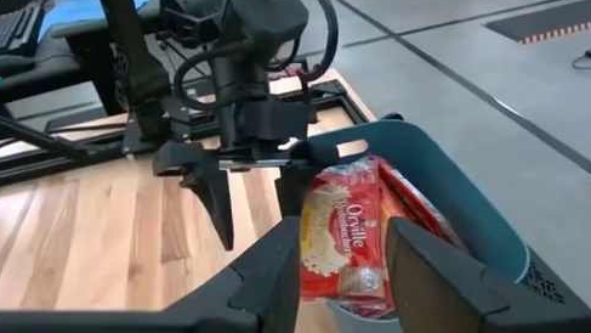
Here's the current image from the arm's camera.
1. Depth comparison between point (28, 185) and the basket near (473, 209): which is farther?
Point (28, 185).
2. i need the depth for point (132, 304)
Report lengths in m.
0.487 metres.
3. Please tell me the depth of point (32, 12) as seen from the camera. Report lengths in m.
1.268 metres.
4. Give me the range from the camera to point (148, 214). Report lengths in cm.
62.3 centimetres.
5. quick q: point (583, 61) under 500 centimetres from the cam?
Yes.
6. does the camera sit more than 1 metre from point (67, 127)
No.
